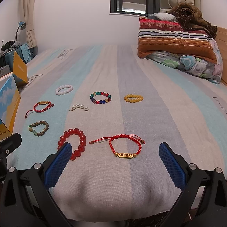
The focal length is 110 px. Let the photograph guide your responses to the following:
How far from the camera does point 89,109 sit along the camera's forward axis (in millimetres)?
296

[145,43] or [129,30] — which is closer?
[145,43]

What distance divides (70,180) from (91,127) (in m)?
0.13

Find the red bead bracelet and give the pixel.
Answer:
[72,143]

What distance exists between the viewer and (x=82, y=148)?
0.684 ft

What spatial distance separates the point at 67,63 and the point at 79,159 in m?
0.73

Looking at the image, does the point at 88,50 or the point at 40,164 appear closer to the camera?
the point at 40,164

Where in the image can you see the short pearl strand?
(79, 107)

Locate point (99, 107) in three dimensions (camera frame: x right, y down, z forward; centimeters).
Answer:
(-4.0, -1.7, 30.6)

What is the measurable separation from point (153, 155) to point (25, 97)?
1.719 ft

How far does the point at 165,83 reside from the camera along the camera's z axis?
1.478 feet

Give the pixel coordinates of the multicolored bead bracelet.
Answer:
(100,98)

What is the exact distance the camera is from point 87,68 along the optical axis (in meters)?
0.58

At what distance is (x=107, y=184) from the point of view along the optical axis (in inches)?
6.34

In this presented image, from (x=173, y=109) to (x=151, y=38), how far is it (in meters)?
0.68

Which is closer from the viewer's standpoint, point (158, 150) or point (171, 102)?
point (158, 150)

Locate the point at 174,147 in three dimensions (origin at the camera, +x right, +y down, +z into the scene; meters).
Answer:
(0.140, 0.078, 0.212)

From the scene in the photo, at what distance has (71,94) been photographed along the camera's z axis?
35.2 cm

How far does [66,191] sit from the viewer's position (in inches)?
5.66

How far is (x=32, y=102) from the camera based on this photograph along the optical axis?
1.055ft

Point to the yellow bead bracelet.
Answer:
[134,98]
